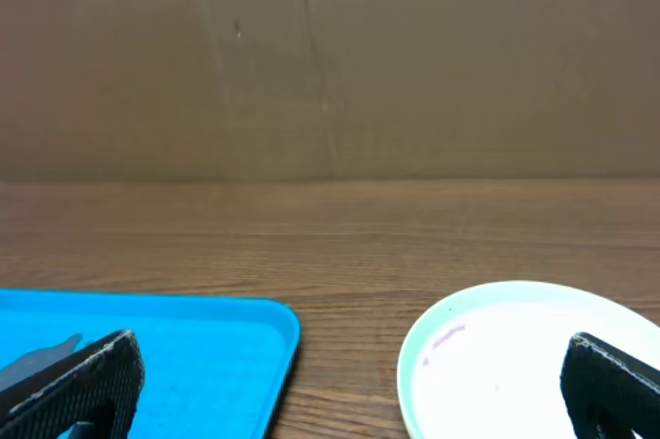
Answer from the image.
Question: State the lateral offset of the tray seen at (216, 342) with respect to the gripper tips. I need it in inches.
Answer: I'd say 4.5 inches to the left.

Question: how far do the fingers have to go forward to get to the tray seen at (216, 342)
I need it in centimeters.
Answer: The tray seen at (216, 342): 20.9 centimeters.

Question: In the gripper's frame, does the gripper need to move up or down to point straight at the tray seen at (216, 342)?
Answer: Go down.

